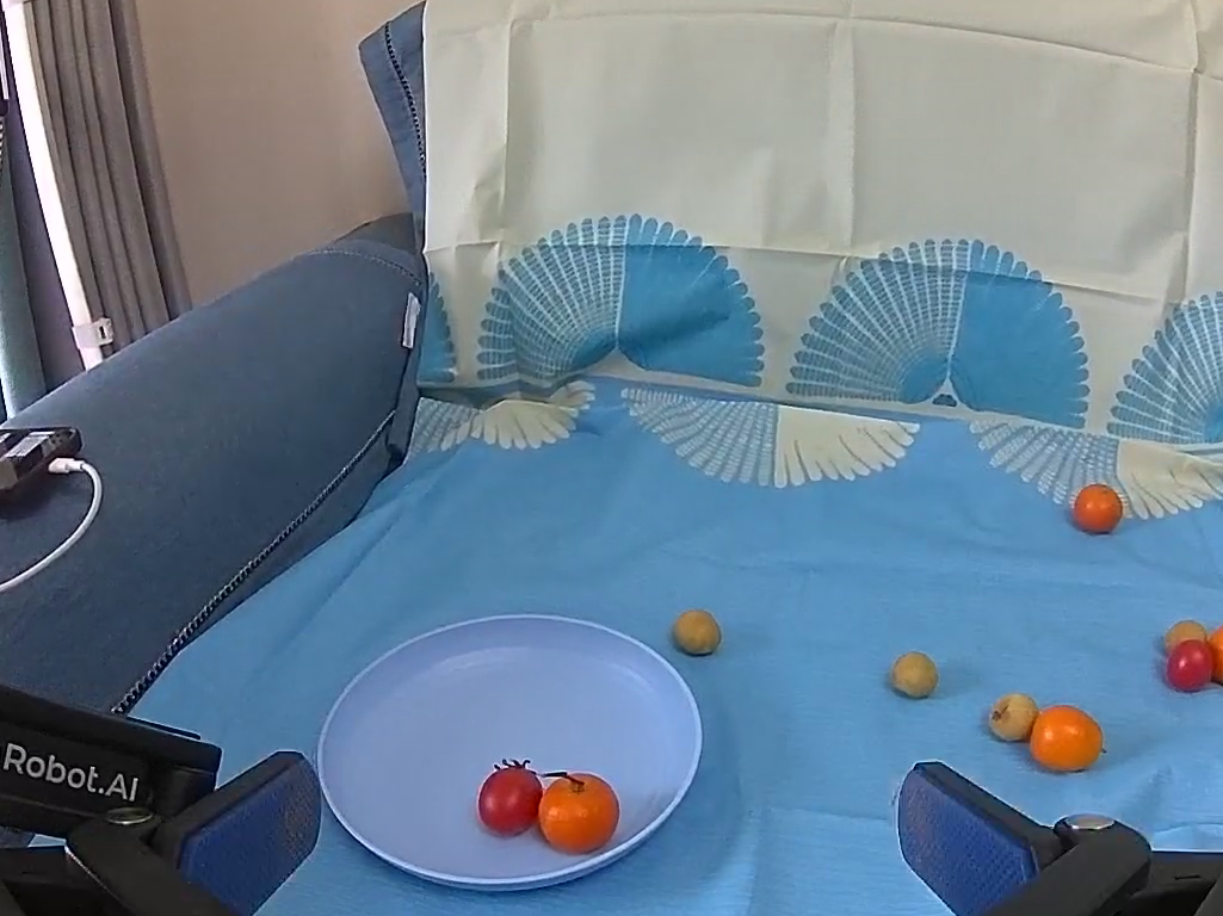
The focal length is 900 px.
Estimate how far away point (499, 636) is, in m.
0.520
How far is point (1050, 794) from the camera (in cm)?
40.5
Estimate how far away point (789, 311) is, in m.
0.737
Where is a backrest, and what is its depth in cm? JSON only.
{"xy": [859, 137], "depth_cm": 67.4}
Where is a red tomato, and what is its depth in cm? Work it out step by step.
Pixel: (510, 797)
Edge pixels: (510, 763), (510, 836)
Apparent size = 836 - 763 = 73 px
Real size ≈ 3.5 cm
Distance = focal length · real size / apparent size = 900 · 3.5 / 73 = 43.2 cm
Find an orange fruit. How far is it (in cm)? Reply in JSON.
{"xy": [578, 810], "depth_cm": 39.4}
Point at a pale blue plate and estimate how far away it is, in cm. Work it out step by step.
Pixel: (430, 710)
Edge pixels: (316, 753), (700, 753)
Apparent size = 700 - 316 = 384 px
Real size ≈ 19.4 cm
Distance = focal length · real size / apparent size = 900 · 19.4 / 384 = 45.5 cm
